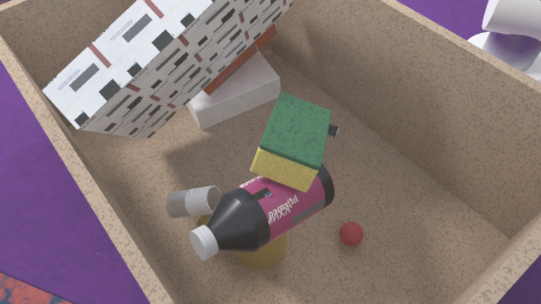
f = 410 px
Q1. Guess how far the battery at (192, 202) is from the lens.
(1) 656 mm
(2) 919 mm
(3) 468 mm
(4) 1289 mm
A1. 3

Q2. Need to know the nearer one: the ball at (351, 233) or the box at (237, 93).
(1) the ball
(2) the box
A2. 1

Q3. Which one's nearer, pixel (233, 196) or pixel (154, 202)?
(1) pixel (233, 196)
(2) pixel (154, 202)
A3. 1

